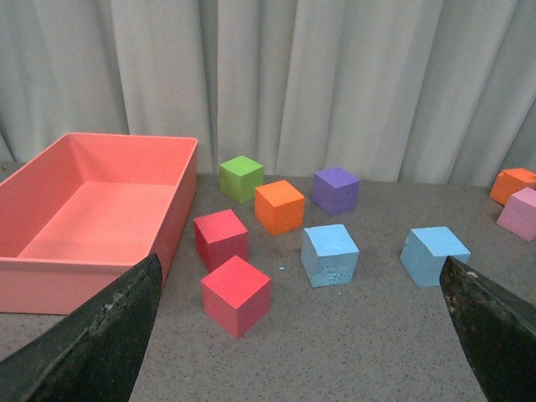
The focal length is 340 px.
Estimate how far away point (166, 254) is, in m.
0.443
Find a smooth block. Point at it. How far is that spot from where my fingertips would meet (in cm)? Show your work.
Where the fingertips would meet: pixel (301, 266), depth ≈ 10.2 cm
Smooth block: pixel (235, 291), depth ≈ 37.6 cm
Forward = object depth − fingertip depth = 37.6 − 10.2 = 27.4 cm
Right of the fingertips ≈ -4.6 cm
Down from the fingertips ≈ 7.7 cm
Straight-line distance = √(forward² + right² + down²) = √(27.4² + (-4.6)² + 7.7²) = 28.8 cm
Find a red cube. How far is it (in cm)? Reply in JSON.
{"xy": [222, 236], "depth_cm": 45.3}
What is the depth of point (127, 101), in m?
0.642
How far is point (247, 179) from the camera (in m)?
0.608
